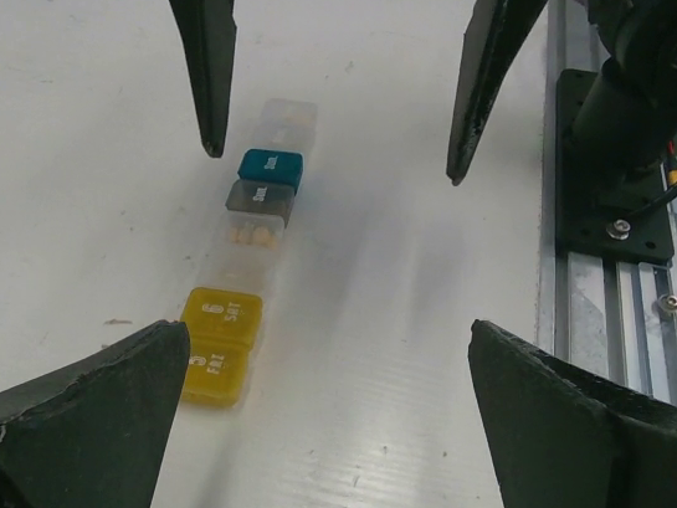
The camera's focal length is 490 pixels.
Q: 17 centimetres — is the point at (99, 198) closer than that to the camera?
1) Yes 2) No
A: 2) No
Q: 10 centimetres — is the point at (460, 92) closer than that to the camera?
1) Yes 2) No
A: 2) No
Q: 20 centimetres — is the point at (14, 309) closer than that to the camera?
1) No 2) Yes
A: 1) No
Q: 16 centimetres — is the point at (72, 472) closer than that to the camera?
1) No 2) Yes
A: 2) Yes
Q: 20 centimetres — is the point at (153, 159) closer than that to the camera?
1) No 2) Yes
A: 1) No
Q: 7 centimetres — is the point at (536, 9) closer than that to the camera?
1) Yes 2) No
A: 2) No
